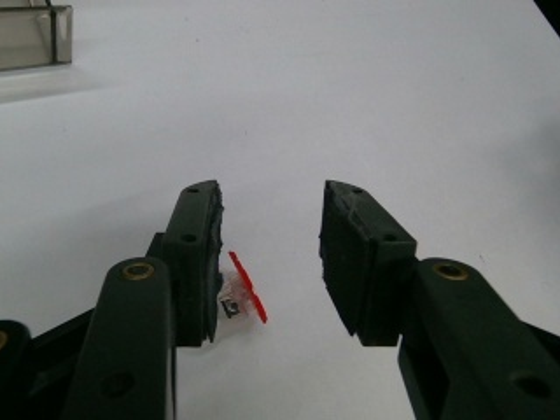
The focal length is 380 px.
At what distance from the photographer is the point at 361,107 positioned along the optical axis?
224 mm

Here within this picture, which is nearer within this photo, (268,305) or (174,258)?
(174,258)

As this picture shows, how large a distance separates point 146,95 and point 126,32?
0.111ft

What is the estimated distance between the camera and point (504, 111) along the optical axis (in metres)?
0.30

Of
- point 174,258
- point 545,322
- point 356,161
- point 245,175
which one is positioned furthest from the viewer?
point 545,322

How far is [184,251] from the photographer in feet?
0.25

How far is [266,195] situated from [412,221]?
8.6 cm

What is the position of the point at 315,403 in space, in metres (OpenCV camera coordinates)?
(0.014, 0.075, 0.149)

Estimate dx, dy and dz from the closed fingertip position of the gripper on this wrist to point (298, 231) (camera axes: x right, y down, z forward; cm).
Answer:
(0.8, 0.8, 6.1)

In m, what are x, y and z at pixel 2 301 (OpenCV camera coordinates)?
(-0.087, 0.029, 0.112)

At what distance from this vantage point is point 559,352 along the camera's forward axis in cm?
6.8

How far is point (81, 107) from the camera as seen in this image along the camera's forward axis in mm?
145

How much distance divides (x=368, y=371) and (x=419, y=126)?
0.15 m

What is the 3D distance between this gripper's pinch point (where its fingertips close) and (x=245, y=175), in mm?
63

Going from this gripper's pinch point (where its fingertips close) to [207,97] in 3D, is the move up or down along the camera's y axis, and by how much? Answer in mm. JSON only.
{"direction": "up", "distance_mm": 55}

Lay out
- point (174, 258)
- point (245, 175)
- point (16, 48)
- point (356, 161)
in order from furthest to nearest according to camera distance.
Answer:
point (356, 161)
point (245, 175)
point (16, 48)
point (174, 258)

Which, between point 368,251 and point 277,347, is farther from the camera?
point 277,347

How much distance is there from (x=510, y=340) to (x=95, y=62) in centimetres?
16.9

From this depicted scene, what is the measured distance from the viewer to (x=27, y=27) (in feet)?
0.40

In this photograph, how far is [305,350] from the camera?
0.508 feet

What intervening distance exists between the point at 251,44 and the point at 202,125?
0.203 feet

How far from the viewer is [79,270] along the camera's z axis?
0.12 metres

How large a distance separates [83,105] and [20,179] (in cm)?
3.9

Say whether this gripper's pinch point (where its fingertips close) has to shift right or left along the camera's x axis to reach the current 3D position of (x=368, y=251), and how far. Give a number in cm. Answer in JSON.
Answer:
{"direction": "right", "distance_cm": 1.9}

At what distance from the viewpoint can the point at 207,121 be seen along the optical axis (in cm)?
17.1

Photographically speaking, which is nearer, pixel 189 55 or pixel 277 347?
pixel 277 347

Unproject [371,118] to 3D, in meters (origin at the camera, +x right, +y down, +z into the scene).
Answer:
(0.052, -0.053, 0.225)
